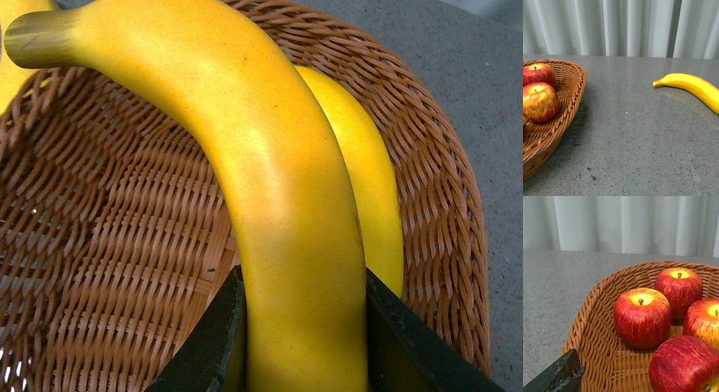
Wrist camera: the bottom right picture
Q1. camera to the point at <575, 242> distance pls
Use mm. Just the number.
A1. 677

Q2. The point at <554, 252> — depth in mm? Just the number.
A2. 679

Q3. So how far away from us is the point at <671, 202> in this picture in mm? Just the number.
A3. 614

